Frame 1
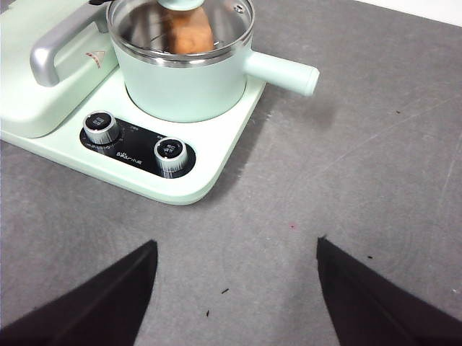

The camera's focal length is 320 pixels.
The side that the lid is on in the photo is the left.
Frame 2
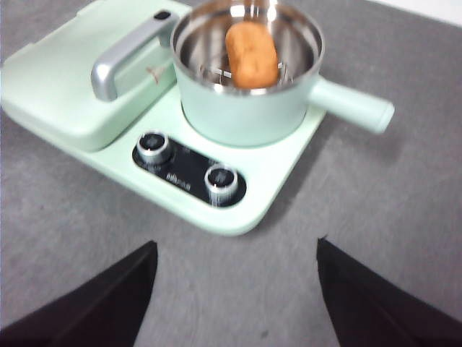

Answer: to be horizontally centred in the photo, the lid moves right.
